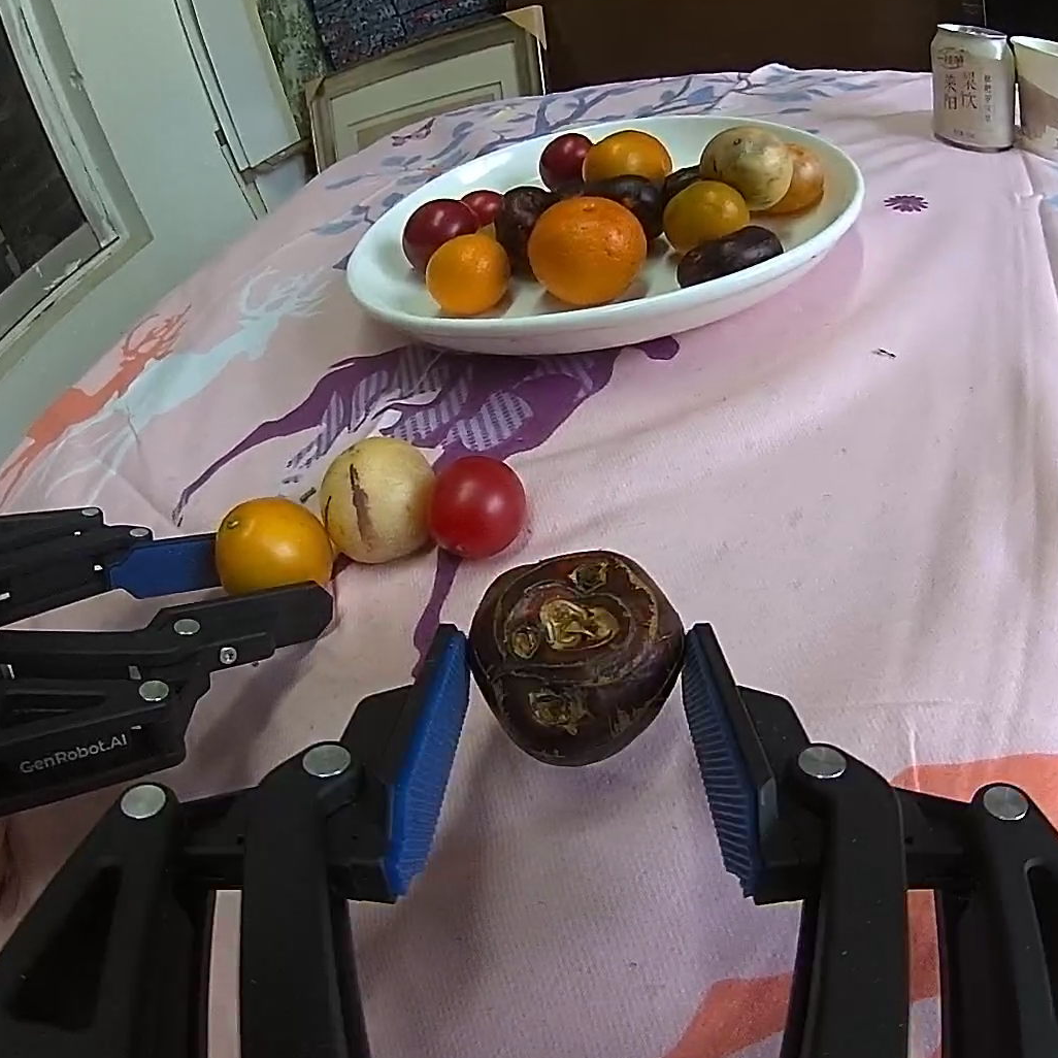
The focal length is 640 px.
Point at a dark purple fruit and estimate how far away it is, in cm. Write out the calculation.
Pixel: (575, 641)
Edges: (491, 708), (663, 595)
Size in pixels = sqrt((663 - 491)^2 + (708 - 595)^2) = 206 px
Actual size ≈ 3.9 cm
Depth = focal length * actual size / size in pixels = 640 * 3.9 / 206 = 12.1 cm
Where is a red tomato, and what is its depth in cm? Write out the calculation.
Pixel: (478, 506)
Edges: (477, 456), (477, 557)
Size in pixels = 557 - 456 = 101 px
Actual size ≈ 2.9 cm
Depth = focal length * actual size / size in pixels = 640 * 2.9 / 101 = 18.4 cm
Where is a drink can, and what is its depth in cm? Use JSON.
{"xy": [971, 60], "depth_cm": 29.6}
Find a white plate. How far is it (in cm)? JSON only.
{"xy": [530, 325], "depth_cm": 20.6}
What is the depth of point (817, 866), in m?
0.060
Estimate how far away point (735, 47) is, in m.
0.963
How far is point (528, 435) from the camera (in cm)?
22.3
